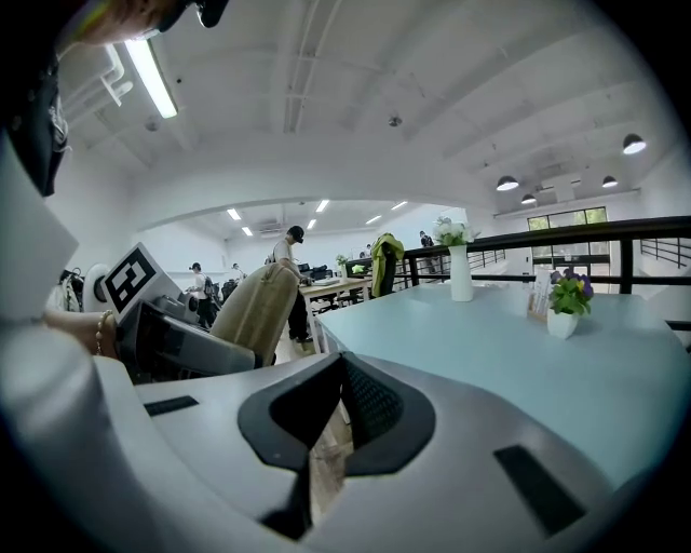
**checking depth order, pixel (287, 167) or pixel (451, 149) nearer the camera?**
pixel (287, 167)

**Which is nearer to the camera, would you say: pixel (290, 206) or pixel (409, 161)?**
pixel (409, 161)

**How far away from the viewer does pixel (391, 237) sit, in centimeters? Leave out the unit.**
138

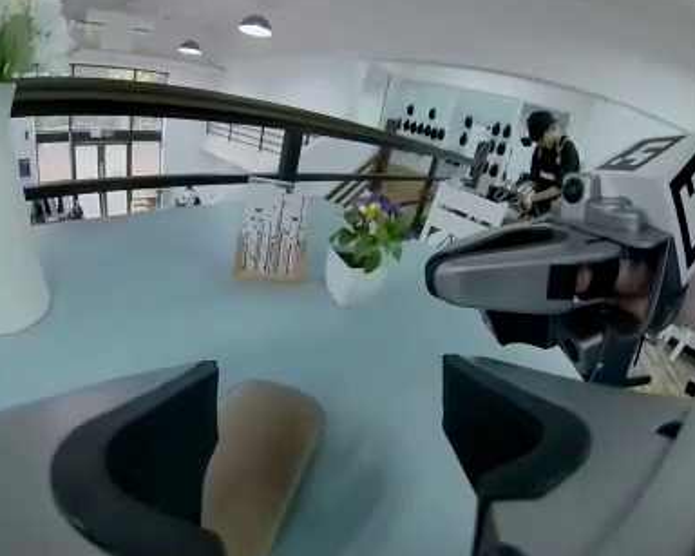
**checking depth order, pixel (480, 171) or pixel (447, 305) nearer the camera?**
pixel (447, 305)

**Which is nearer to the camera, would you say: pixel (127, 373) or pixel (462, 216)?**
pixel (127, 373)

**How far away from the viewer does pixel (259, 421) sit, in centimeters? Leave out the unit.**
17

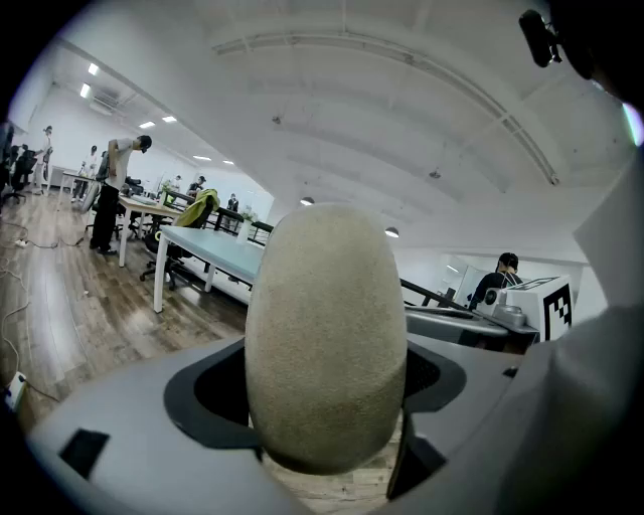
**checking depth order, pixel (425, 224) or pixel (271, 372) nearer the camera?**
pixel (271, 372)

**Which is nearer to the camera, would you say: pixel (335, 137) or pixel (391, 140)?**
pixel (391, 140)

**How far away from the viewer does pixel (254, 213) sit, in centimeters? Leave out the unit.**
125

